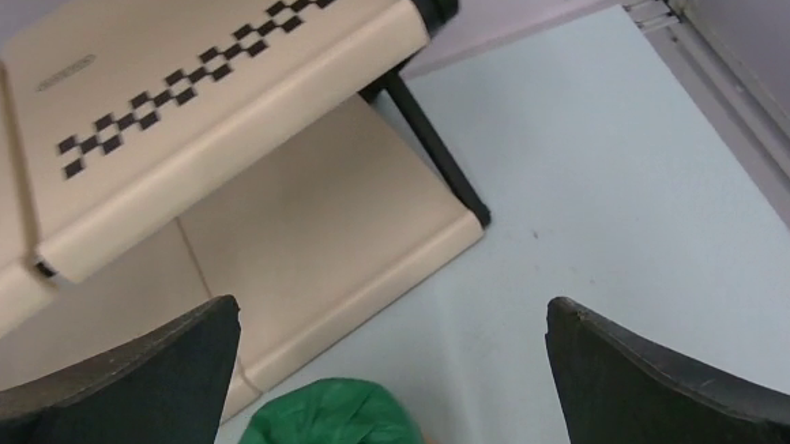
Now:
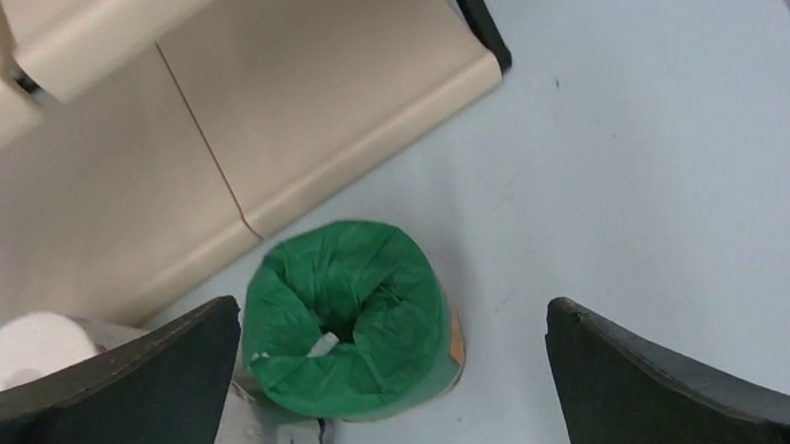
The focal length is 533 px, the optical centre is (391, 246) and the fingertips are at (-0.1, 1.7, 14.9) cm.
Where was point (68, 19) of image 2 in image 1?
[85, 216]
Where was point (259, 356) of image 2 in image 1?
out of view
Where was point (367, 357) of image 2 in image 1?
out of view
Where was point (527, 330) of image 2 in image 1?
out of view
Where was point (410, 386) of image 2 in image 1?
out of view
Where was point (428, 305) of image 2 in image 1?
out of view
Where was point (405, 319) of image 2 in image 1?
out of view
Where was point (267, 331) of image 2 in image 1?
out of view
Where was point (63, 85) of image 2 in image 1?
[76, 268]
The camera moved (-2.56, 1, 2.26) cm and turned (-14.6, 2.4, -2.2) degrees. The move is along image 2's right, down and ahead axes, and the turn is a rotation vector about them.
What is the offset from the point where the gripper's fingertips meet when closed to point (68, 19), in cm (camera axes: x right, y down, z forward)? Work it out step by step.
In image 1: (85, 216)
Lens distortion: small, but there's too little parallax to triangulate reliably
Depth ≈ 22.3 cm
Right of the camera ≈ -13.7 cm
Down from the camera ≈ -9.6 cm
From the fingertips = (right, down, depth) − fingertips = (-13.7, -9.6, 22.3) − (-0.1, 1.7, 14.9) = (-13.6, -11.3, 7.4) cm
Between the fingers? no
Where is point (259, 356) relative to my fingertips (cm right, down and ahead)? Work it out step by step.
In image 1: out of view, so can't triangulate
Depth ≈ 26.5 cm
Right of the camera = (x − centre x) × depth ÷ focal length = (259 − 391) × 26.5 ÷ 533 = -6.6 cm
Down from the camera = (y − centre y) × depth ÷ focal length = (356 − 246) × 26.5 ÷ 533 = 5.5 cm
From the fingertips = (right, down, depth) − fingertips = (-6.6, 5.5, 26.5) − (-0.1, 1.7, 14.9) = (-6.5, 3.8, 11.6) cm
Between the fingers? no
